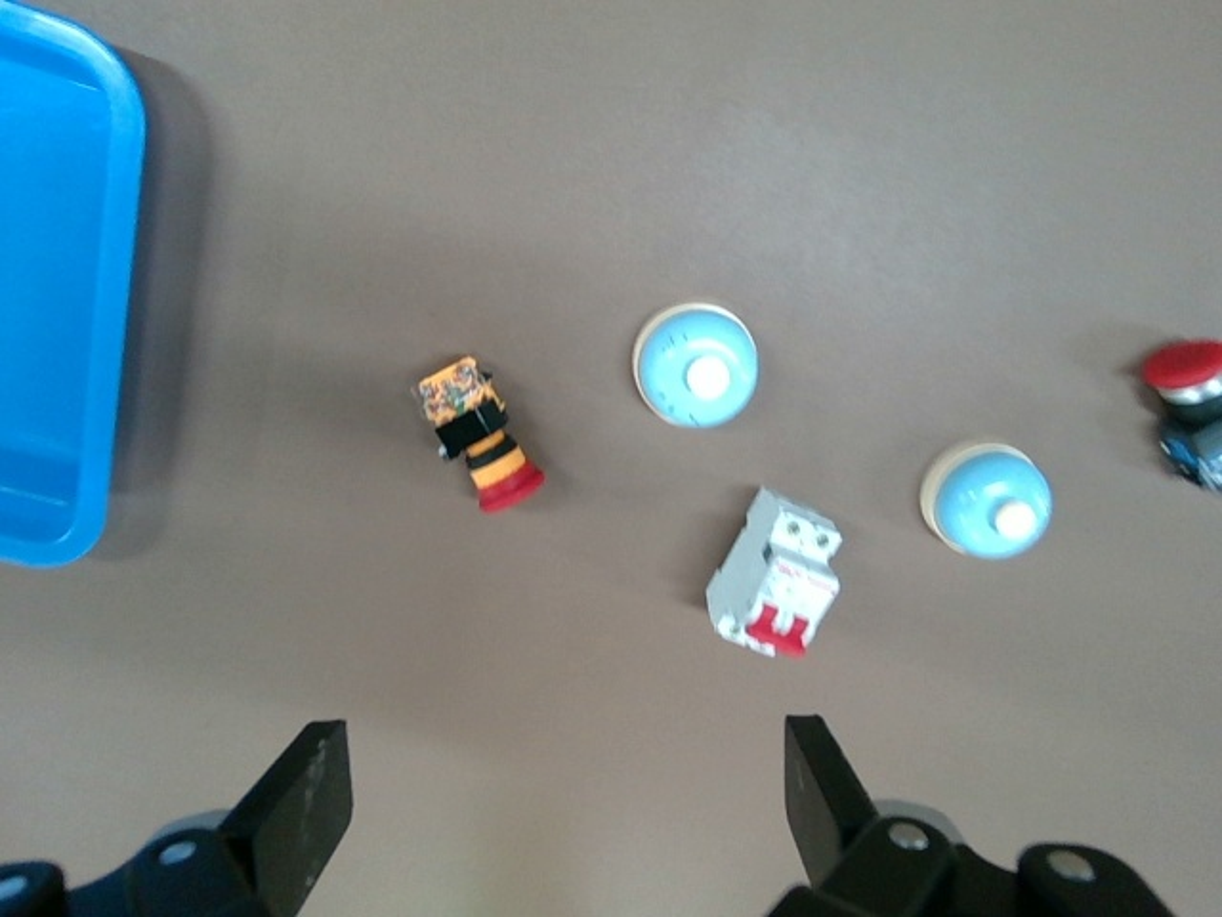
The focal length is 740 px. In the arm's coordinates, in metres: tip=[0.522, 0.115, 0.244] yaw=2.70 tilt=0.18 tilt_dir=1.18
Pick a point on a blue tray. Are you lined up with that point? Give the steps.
Blue tray: at (69, 100)
Where the gripper would land: (585, 437)
Error right in the picture ≈ -0.237 m
Error up in the picture ≈ 0.168 m
Picture right, in the arm's axes = (cos(yaw), sin(yaw)) = (cos(2.70), sin(2.70)) = (-0.904, 0.427)
Picture up, in the arm's axes = (-sin(yaw), cos(yaw)) = (-0.427, -0.904)
Move = error right · picture right + error up · picture up = -0.237 · (-0.904, 0.427) + 0.168 · (-0.427, -0.904) = (0.143, -0.253) m
Goal = tip + move = (0.522, 0.115) + (0.143, -0.253) = (0.665, -0.138) m
Distance to move = √(0.143² + (-0.253)²) = 0.291 m
Lined up (within 0.02 m)? 0.291 ≥ 0.02, so no
